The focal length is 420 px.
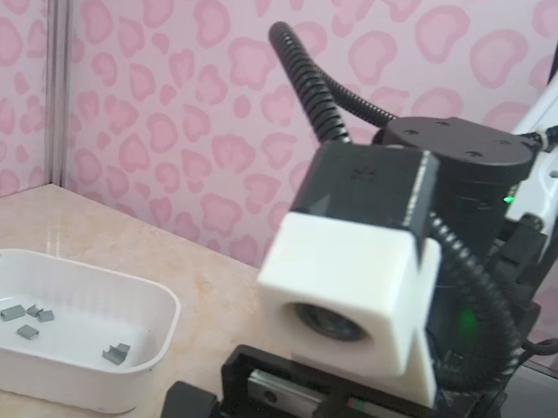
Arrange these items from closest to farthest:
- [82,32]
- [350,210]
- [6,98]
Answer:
[350,210], [6,98], [82,32]

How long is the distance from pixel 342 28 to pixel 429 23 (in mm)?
123

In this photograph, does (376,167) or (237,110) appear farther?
(237,110)

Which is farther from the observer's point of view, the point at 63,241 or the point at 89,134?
the point at 89,134

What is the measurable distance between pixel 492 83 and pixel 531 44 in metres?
0.059

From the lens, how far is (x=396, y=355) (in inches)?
3.60

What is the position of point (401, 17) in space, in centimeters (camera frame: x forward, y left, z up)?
(67.3, -17.3, 25.7)

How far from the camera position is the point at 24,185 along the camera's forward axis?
2.707ft

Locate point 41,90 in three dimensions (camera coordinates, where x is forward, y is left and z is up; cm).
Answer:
(81.2, 46.8, 21.5)

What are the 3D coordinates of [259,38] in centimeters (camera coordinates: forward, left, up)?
(73.8, 3.8, 26.1)

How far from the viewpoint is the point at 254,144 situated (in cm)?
78.5

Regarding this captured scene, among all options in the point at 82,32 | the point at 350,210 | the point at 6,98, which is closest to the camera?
the point at 350,210

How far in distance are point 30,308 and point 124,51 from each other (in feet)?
1.645

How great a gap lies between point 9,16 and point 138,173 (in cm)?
32.5

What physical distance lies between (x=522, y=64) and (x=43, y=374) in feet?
2.297

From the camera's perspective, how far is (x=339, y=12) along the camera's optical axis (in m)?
0.694

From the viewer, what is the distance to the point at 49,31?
0.792m

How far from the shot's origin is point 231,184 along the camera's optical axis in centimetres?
81.4

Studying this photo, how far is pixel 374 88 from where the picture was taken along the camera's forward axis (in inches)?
27.80

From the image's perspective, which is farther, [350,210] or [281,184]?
[281,184]

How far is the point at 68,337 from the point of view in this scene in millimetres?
465

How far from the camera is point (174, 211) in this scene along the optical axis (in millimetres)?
857

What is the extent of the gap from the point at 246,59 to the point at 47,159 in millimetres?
467
